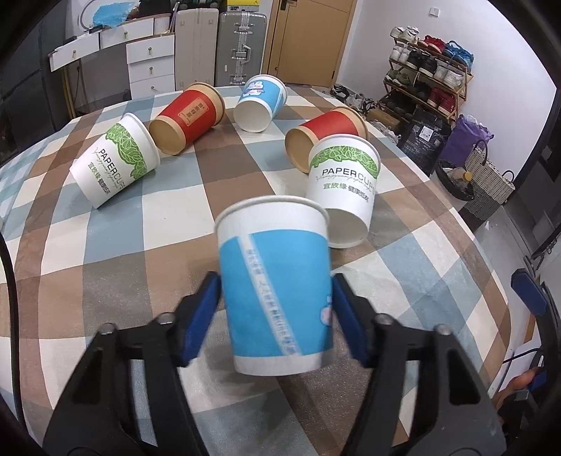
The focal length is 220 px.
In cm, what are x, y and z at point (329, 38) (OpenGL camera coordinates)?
(59.9, 200.7, -168.9)

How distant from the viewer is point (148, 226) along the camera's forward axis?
6.63 inches

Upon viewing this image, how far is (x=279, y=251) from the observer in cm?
9.7

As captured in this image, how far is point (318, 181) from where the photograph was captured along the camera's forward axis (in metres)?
0.165

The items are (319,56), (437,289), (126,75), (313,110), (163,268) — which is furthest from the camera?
(319,56)

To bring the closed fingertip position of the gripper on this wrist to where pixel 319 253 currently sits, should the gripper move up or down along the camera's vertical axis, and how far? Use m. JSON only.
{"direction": "up", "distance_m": 0.018}

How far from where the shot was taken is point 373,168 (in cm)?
17.3

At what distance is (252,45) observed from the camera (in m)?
1.194

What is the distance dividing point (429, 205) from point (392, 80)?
5.569 feet

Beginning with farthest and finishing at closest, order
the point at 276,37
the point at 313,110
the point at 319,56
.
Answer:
1. the point at 319,56
2. the point at 276,37
3. the point at 313,110

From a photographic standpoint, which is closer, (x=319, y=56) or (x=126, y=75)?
(x=126, y=75)

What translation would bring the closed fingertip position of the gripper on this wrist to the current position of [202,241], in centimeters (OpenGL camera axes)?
(-6.0, 1.8, -3.9)

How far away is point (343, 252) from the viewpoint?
0.183 m

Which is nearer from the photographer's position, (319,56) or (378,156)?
(378,156)

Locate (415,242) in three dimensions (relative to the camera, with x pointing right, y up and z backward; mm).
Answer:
(158, -25, -205)

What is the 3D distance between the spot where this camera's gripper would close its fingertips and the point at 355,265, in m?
0.085

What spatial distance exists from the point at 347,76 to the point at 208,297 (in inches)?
108.80

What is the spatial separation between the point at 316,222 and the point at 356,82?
8.519ft

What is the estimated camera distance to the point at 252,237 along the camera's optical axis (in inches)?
3.97

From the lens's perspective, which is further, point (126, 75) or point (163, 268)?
point (126, 75)

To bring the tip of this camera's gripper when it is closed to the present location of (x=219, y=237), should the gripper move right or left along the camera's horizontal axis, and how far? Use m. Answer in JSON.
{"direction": "left", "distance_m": 0.030}

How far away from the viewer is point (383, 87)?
1670 mm

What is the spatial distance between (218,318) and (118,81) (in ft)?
6.950

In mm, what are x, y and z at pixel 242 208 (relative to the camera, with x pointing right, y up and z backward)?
(-17, 6, -109)

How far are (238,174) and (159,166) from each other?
0.292ft

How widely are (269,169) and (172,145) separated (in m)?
0.121

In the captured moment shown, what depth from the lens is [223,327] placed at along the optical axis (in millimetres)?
130
